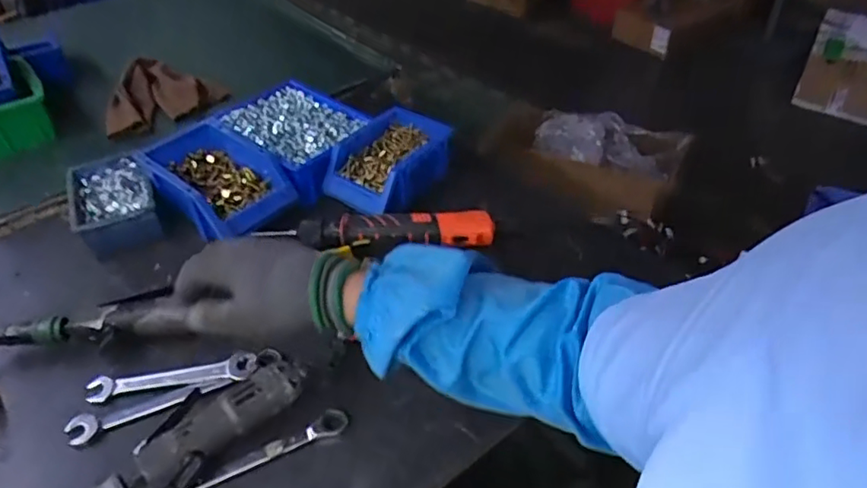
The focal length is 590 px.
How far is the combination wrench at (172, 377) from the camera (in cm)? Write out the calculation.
Edges: (88, 392), (254, 362)
Real size across the line of sight ≈ 16.4 cm
Size in the image = √((254 − 88)² + (392 − 362)²) = 169 px
Distance = focal length × real size ÷ size in the image = 590 × 16.4 ÷ 169 = 57.3 cm
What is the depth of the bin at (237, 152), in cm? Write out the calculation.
Edges: (182, 131), (256, 230)
Real size across the line of sight ≈ 15.6 cm
Size in the image = √((256 − 182)² + (230 − 131)²) = 124 px
Distance = focal length × real size ÷ size in the image = 590 × 15.6 ÷ 124 = 74.2 cm
